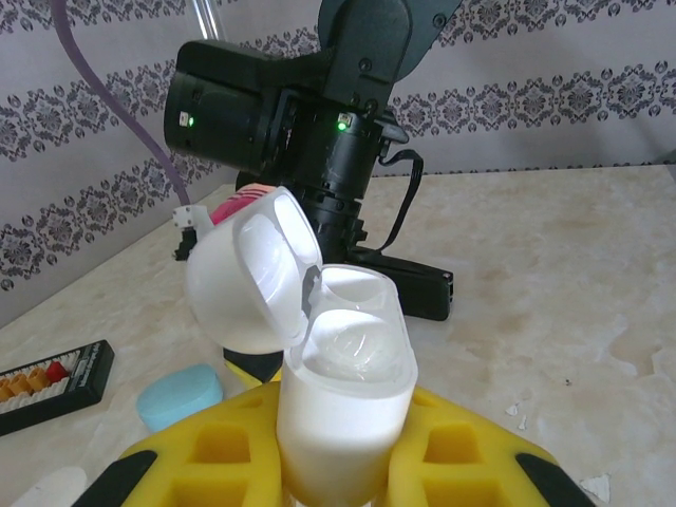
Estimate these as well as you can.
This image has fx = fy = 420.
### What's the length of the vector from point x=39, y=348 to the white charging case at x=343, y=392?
Roughly 19.5 inches in a straight line.

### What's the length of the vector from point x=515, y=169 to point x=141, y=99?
Roughly 24.1 inches in a straight line.

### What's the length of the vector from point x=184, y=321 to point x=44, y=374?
Roughly 4.9 inches in a straight line.

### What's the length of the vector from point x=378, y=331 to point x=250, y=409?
Roughly 1.1 inches in a straight line.

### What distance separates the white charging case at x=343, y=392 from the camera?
Close to 2.3 inches.

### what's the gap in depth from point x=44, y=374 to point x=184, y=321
It's 2.7 inches farther away.

